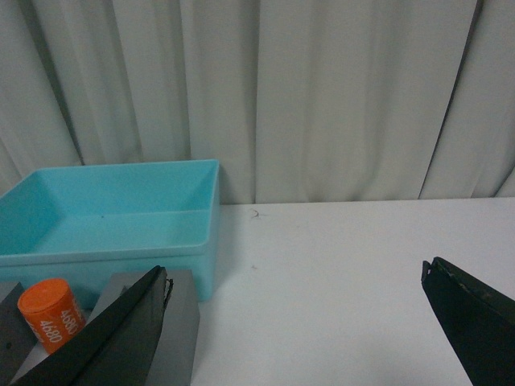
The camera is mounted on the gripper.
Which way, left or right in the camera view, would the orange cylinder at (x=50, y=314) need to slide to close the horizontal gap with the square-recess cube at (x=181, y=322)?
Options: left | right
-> right
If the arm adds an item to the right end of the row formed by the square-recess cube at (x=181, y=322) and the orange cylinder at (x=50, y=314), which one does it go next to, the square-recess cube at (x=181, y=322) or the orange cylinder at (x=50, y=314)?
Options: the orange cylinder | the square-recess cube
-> the square-recess cube
